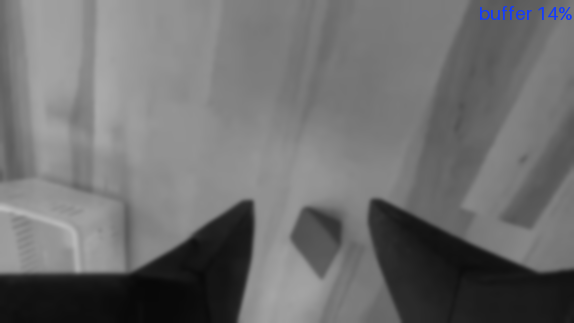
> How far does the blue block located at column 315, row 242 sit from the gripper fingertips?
0.090 meters
